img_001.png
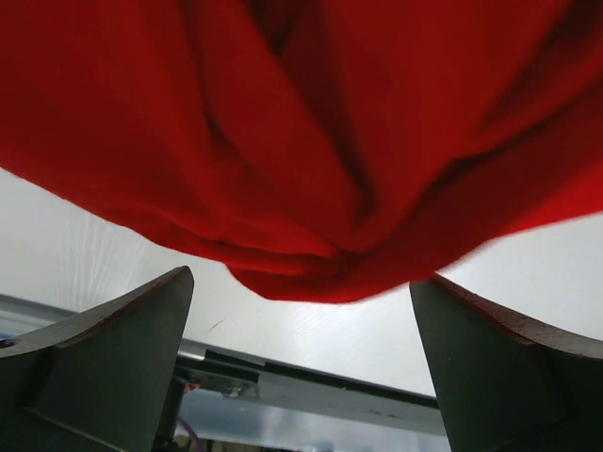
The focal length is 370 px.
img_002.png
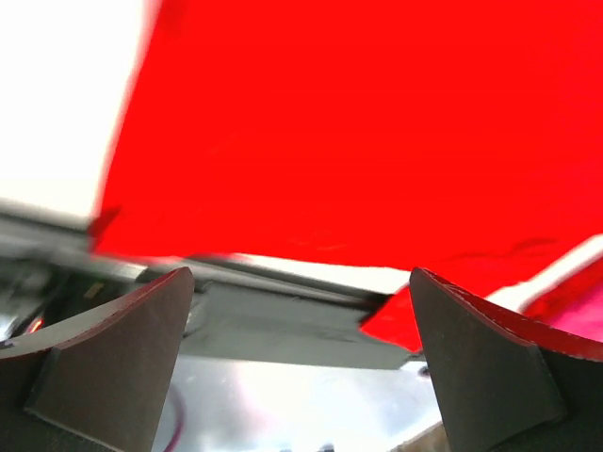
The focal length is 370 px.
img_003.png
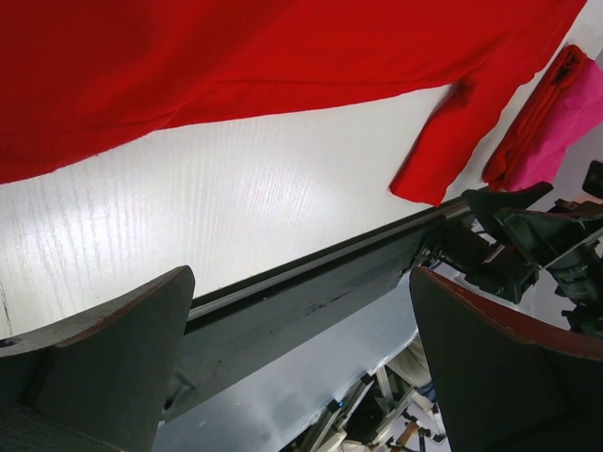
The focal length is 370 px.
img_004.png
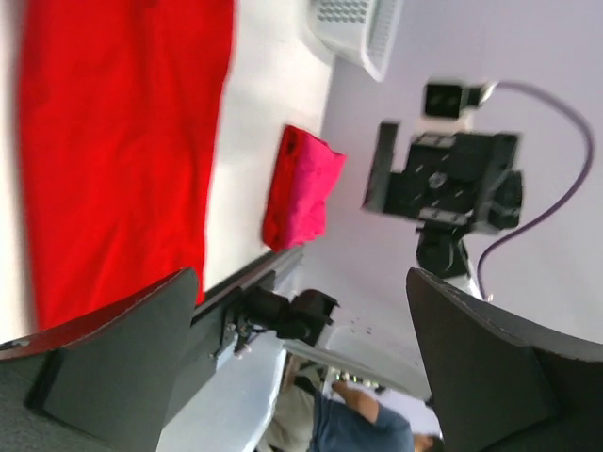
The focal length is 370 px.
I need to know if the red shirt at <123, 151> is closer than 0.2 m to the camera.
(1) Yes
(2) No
2
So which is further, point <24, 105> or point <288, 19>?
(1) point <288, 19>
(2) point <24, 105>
1
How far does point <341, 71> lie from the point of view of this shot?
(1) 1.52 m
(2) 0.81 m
2
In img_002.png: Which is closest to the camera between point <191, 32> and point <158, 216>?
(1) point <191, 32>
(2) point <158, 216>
1
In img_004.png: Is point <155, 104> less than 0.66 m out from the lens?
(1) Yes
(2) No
1
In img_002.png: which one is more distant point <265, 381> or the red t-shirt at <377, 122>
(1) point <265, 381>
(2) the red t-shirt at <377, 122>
1
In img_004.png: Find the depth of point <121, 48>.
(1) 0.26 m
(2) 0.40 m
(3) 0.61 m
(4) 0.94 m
1
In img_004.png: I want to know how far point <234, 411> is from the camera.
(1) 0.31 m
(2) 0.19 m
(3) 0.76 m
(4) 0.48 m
3
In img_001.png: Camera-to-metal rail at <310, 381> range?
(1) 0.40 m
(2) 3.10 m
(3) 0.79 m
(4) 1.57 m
1
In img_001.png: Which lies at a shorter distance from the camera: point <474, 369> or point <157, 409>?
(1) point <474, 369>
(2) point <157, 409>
1
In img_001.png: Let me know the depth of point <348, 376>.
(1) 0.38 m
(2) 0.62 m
1
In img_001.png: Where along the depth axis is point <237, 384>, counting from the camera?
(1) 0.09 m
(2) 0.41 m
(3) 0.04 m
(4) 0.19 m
2
